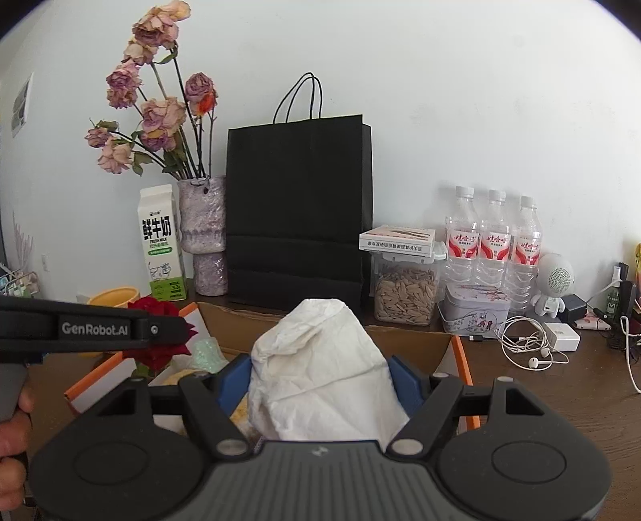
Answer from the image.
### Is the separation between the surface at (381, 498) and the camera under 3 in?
Yes.

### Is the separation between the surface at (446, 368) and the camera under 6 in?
No.

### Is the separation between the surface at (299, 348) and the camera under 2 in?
No.

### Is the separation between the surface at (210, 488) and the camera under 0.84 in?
No.

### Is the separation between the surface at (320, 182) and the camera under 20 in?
Yes.

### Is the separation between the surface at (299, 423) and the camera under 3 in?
No.

